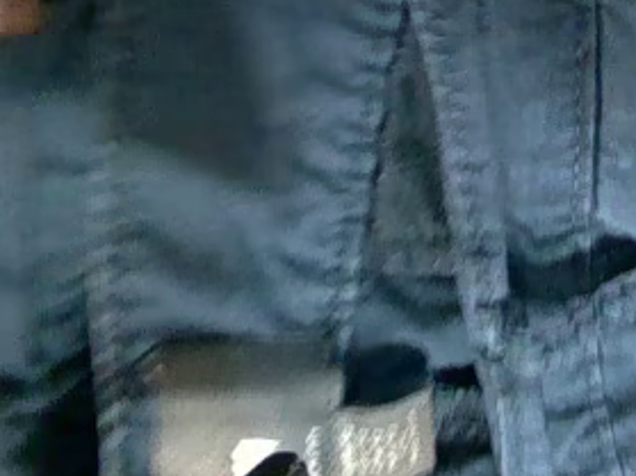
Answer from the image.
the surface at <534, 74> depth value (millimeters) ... 124
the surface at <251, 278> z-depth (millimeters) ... 135
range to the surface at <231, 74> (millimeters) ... 125
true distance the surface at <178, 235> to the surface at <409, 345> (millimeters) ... 48
